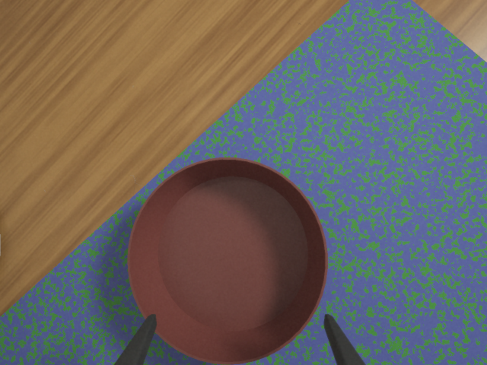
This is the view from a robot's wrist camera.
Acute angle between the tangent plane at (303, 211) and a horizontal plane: 75 deg
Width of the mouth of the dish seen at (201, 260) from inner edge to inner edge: 9.4 cm
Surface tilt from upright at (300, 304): 16 deg
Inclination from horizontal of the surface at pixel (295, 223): 0 deg
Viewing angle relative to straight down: 9 deg
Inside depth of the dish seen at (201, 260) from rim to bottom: 2.3 cm
